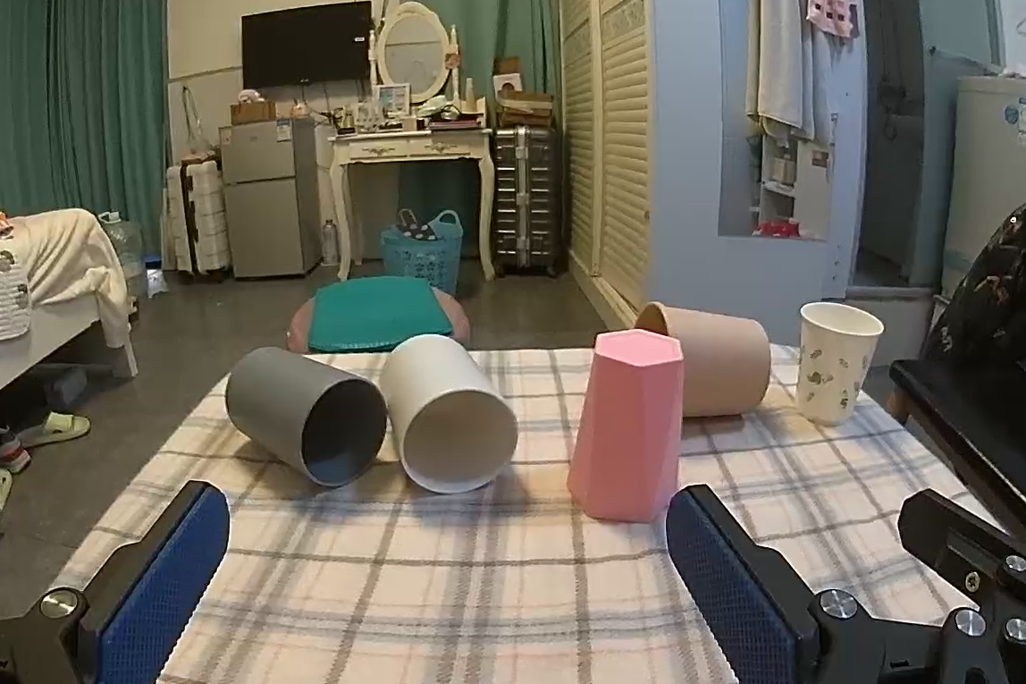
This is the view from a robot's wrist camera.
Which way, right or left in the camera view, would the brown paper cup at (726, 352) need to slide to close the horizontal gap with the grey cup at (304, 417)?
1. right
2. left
2
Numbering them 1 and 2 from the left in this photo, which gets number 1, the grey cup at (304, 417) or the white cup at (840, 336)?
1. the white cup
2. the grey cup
2
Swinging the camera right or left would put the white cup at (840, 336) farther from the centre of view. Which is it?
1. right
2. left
2
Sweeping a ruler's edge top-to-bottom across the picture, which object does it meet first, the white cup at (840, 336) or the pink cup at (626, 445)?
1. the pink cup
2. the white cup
2
